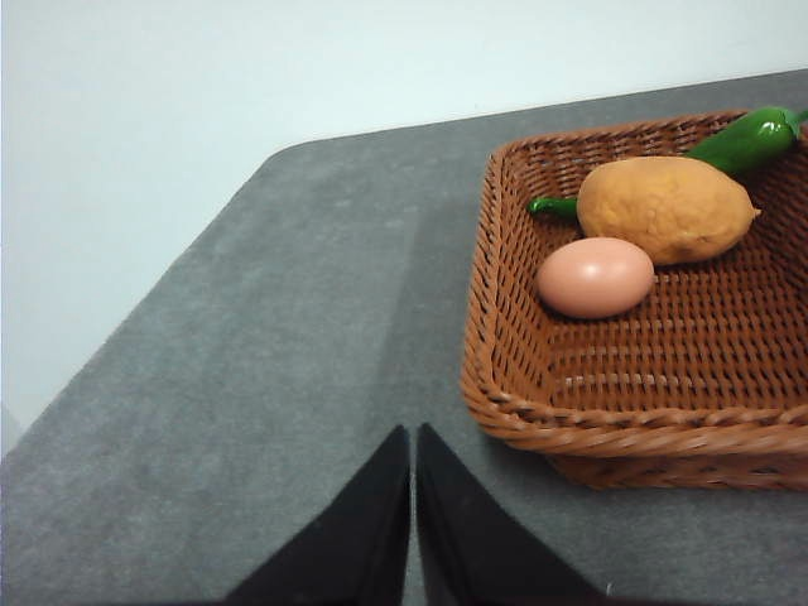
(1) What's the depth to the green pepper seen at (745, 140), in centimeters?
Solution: 34.4 centimeters.
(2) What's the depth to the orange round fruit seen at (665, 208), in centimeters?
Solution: 30.7 centimeters.
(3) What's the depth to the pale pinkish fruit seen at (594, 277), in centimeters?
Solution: 29.2 centimeters.
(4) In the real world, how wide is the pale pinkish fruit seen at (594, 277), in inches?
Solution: 2.4 inches.
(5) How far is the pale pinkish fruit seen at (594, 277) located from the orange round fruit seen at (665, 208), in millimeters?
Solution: 59 millimeters.
